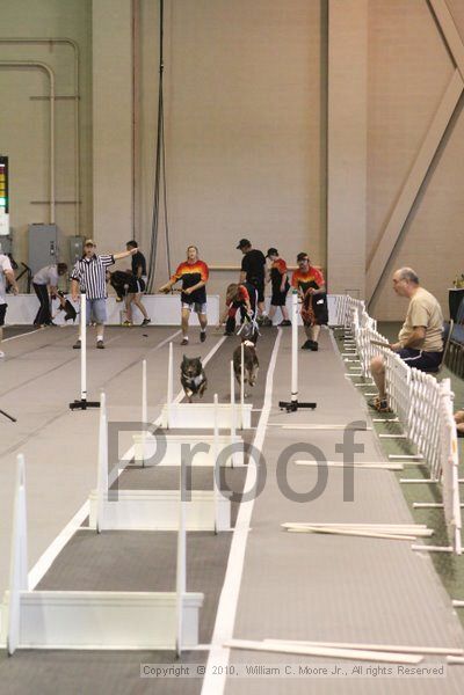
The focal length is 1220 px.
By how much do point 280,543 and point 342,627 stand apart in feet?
5.21

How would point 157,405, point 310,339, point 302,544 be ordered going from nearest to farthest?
point 302,544, point 157,405, point 310,339

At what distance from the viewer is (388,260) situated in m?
27.9

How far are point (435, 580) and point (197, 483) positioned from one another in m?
2.72

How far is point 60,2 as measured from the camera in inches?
1109

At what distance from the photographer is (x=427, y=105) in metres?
27.8

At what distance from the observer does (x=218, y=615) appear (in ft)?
18.6

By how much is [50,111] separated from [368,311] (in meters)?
8.65

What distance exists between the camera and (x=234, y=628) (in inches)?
216

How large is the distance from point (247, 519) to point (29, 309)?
19.0 meters

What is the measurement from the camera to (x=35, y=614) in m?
5.28

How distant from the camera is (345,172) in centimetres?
2742

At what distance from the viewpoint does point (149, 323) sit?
25.8m

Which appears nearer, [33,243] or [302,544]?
[302,544]

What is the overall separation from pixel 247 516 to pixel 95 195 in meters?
20.5

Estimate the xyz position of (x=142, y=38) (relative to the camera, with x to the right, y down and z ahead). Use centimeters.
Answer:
(-205, -704, 2791)

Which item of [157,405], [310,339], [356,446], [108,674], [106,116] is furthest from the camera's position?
[106,116]

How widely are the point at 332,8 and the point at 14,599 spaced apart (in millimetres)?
23666

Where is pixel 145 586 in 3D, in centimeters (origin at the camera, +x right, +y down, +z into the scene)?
(-43, 120, 614)

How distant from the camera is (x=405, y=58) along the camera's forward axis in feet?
90.9

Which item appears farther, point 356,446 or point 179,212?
point 179,212

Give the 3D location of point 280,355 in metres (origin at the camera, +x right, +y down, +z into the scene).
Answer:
(0.75, 0.12, 19.20)

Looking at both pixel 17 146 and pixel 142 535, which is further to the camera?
pixel 17 146
